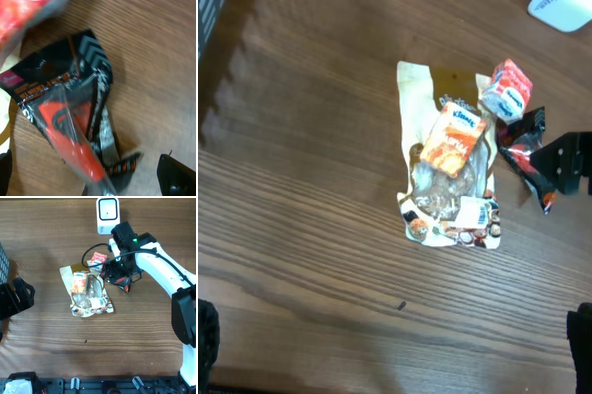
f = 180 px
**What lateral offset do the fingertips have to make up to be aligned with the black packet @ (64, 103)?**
0.5 inches left

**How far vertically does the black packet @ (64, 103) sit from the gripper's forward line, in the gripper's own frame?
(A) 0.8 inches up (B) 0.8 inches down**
A

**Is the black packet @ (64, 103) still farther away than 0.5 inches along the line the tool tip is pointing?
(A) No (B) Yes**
B

